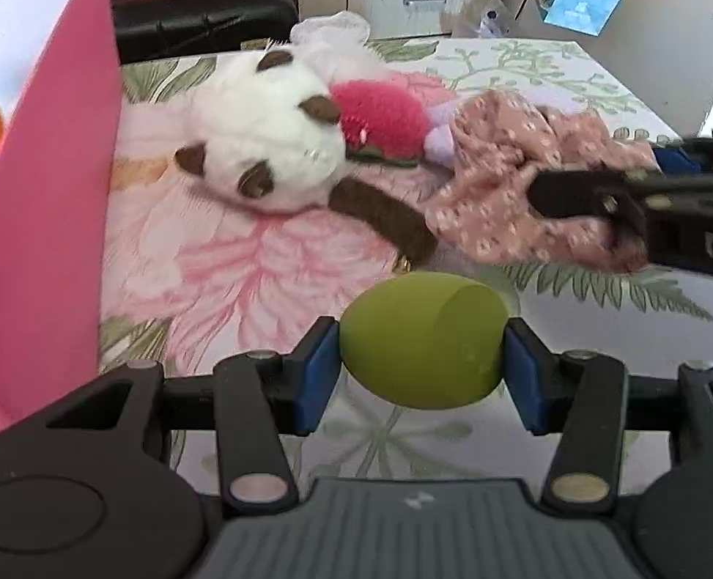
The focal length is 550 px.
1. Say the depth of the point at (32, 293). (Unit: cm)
It's 14.9 centimeters away.
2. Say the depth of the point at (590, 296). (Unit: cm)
It's 25.0 centimeters away.
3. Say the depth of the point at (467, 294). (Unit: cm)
It's 12.8 centimeters away.
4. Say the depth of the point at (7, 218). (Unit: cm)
It's 13.3 centimeters away.
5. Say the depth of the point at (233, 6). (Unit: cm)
It's 73.4 centimeters away.
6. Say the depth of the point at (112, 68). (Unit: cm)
It's 30.2 centimeters away.
